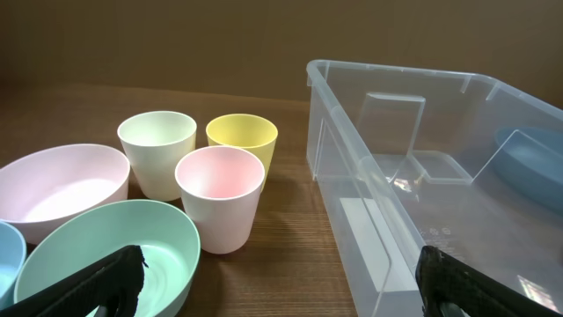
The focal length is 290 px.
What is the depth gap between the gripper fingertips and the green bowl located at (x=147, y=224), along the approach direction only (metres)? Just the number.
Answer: 0.138
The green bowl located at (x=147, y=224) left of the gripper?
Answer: Yes.
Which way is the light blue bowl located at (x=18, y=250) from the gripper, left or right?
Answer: left
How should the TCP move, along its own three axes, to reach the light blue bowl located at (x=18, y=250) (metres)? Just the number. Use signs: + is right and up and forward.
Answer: [-0.201, -0.086, 0.092]
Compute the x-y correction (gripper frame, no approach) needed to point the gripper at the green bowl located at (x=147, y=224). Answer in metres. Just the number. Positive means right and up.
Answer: [-0.124, -0.097]
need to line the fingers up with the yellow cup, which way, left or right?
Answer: left
